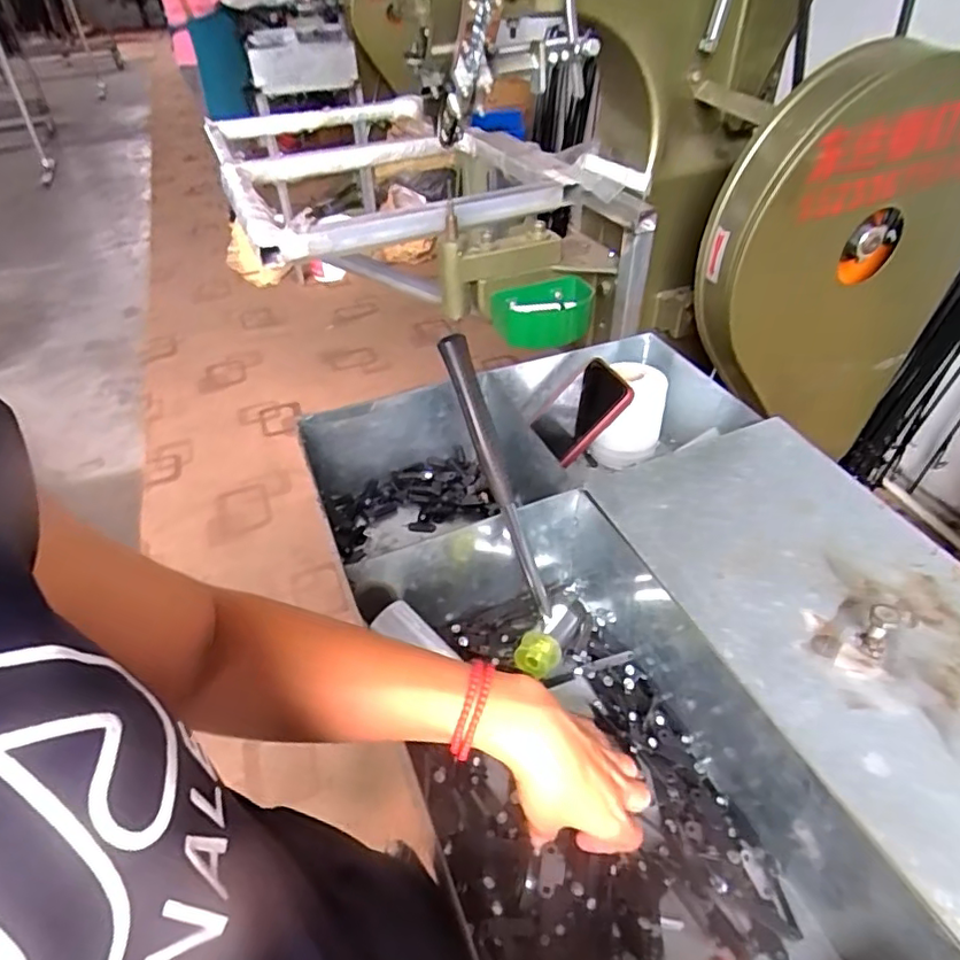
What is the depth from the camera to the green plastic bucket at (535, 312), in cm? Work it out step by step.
Opposite edges: (489, 312), (592, 312)
Actual size parallel to the image plane ~ 15.2 cm
Apparent size = 592 - 489 = 103 px
Focal length ~ 650 px
Depth = focal length * actual size / apparent size = 650 * 15.2 / 103 = 95.9 cm
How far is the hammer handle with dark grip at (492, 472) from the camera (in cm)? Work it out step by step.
Opposite edges: (448, 334), (548, 616)
Actual size parallel to the image plane ~ 23.7 cm
Apparent size = sqrt((548 - 448)**2 + (616 - 334)**2) = 299 px
Depth = focal length * actual size / apparent size = 650 * 23.7 / 299 = 51.5 cm
